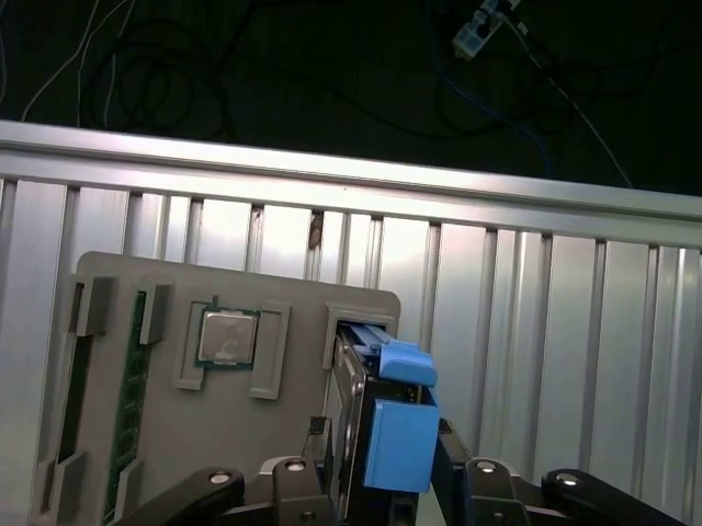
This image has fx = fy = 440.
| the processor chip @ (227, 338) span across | 3.2cm |
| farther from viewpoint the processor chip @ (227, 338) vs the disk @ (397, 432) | The processor chip |
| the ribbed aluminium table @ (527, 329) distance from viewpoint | 29.8cm |
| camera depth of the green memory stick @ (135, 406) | 26.2cm |
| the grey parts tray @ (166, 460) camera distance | 27.3cm |
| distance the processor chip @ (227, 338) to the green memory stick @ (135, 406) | 6.9cm |
